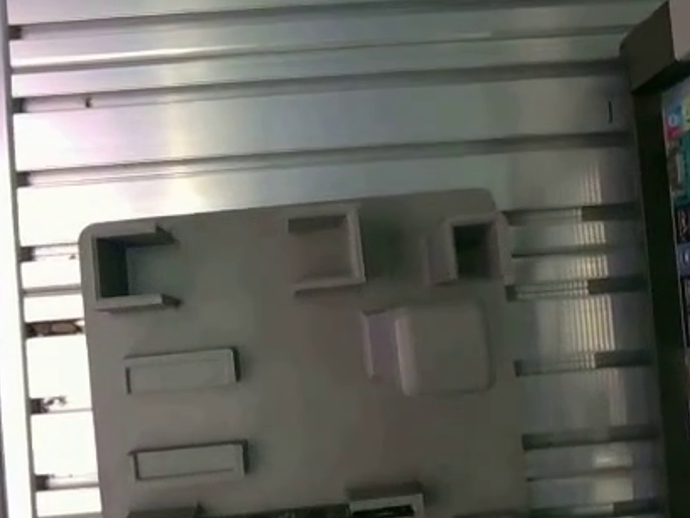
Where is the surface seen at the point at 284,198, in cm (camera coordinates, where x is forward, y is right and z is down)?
(35.4, -3.2, -3.2)

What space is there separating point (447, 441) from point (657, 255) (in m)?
0.14

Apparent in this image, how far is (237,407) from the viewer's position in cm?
33.3

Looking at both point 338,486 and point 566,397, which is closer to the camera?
point 338,486

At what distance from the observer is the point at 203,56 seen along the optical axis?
0.36 metres

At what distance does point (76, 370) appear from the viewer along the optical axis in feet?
1.10

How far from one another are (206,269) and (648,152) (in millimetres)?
234

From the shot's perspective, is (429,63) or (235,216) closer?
(235,216)

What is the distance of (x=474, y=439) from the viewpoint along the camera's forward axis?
1.131 feet

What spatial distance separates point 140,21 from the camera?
359 mm

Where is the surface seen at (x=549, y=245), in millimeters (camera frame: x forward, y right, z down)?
(366, 108, -7)

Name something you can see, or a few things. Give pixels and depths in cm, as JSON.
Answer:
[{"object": "grey fixture plate", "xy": [267, 309], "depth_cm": 34.0}]

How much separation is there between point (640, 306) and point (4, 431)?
341mm

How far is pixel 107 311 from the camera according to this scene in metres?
0.30

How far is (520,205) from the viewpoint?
1.202 ft

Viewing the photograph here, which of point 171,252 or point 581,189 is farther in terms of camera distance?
point 581,189

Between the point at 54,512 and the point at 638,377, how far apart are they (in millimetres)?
315

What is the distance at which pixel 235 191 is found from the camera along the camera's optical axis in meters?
0.35
